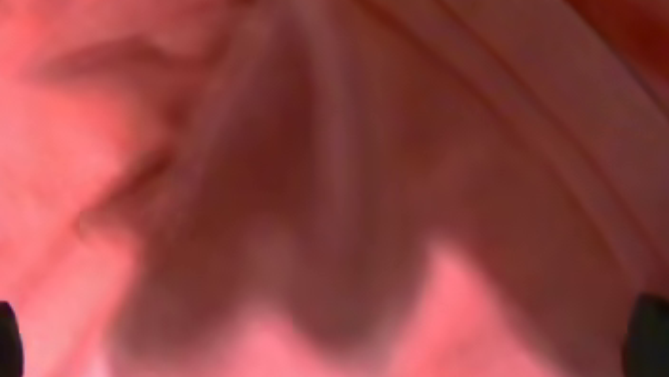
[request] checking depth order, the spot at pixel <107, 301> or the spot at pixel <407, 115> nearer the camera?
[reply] the spot at pixel <407, 115>
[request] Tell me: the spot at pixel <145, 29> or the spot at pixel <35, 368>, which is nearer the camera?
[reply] the spot at pixel <145, 29>
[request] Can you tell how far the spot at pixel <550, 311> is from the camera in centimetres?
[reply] 11.3 centimeters
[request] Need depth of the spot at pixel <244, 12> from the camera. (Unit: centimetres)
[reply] 12.2 centimeters
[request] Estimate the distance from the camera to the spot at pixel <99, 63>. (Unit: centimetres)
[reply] 13.2 centimeters
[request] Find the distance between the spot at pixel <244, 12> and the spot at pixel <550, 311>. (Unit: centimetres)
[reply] 8.1 centimeters
